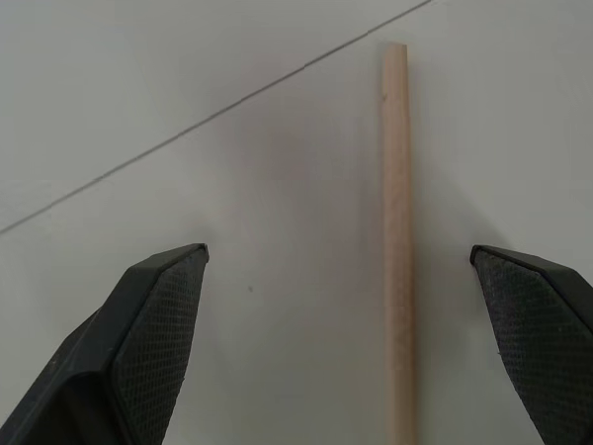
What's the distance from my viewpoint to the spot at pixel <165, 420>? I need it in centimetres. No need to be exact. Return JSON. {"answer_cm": 7}
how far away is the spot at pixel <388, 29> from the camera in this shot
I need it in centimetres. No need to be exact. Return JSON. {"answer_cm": 12}
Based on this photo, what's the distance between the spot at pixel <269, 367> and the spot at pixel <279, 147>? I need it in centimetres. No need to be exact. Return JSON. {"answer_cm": 6}
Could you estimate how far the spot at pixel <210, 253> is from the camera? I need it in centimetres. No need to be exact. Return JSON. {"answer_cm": 11}
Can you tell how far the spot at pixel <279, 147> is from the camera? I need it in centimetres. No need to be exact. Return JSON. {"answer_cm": 12}
